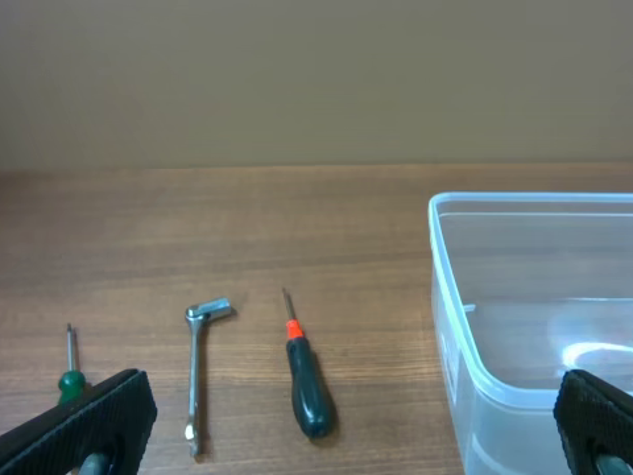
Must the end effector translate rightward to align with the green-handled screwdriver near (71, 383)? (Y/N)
N
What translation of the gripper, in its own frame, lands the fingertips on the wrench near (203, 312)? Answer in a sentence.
Move 12.6 cm to the left, 13.4 cm down and 21.5 cm forward.
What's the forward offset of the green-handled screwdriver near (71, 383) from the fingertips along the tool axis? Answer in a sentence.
Depth-wise, along the approach, the green-handled screwdriver near (71, 383) lies in front of the fingers by 14.1 cm.
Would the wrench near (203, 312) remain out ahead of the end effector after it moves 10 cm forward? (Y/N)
Y
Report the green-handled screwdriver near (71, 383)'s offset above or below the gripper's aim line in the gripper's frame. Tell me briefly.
It's 13.9 cm down.
